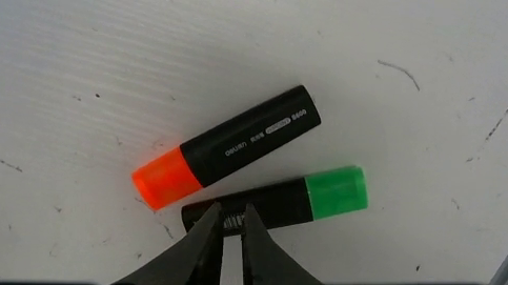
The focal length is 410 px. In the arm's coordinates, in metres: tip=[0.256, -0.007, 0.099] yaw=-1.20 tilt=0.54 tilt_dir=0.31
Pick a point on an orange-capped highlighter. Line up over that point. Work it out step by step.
Orange-capped highlighter: at (220, 151)
Spot straight below the gripper: (233, 151)
Error right in the picture ≈ -0.007 m
Error up in the picture ≈ -0.001 m
Picture right, in the arm's axes = (cos(yaw), sin(yaw)) = (cos(-1.20), sin(-1.20)) = (0.362, -0.932)
Picture up, in the arm's axes = (-sin(yaw), cos(yaw)) = (0.932, 0.362)
Move = error right · picture right + error up · picture up = -0.007 · (0.362, -0.932) + (-0.001) · (0.932, 0.362) = (-0.003, 0.006) m
New position = tip + move = (0.256, -0.007) + (-0.003, 0.006) = (0.253, -0.001) m
Distance to move = √((-0.003)² + 0.006²) = 0.007 m
Lined up to begin with (within 0.02 m)? 0.007 < 0.02, so yes
